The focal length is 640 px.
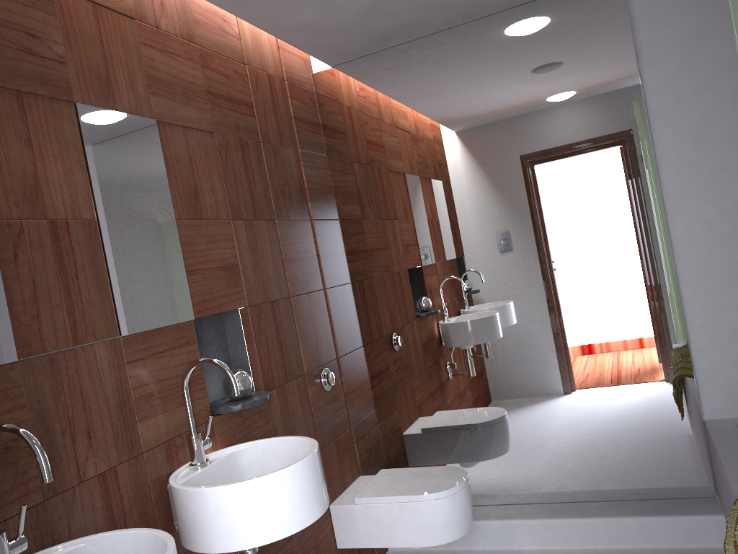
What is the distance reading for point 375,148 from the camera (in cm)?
305

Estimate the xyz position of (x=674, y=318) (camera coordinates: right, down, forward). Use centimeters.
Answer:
(126, 17, 264)

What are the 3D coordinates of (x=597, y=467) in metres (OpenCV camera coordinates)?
(1.00, 0.84, 2.80)

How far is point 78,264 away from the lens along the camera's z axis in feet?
5.32

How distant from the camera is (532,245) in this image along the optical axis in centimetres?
282

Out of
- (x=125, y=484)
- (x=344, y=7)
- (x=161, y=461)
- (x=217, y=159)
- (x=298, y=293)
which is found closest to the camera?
(x=125, y=484)

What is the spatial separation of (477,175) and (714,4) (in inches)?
44.3

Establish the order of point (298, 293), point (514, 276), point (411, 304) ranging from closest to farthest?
point (298, 293) < point (514, 276) < point (411, 304)

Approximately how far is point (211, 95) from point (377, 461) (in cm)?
183

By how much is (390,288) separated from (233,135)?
109cm

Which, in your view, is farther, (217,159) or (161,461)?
(217,159)

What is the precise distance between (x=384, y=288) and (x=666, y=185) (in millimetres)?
1312

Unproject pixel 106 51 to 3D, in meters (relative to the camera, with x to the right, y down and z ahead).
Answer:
(-0.76, -0.65, 1.85)

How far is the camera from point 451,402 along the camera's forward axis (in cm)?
302

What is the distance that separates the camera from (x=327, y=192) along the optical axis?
307cm

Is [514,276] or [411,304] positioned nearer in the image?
[514,276]

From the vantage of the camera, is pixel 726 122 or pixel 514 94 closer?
pixel 726 122

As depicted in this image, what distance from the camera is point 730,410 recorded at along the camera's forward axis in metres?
2.61

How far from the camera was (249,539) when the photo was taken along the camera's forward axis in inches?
62.2

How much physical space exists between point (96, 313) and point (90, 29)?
2.66 ft

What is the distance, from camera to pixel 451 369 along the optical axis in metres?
3.00

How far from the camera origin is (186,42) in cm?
222

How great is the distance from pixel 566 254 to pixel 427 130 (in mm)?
841
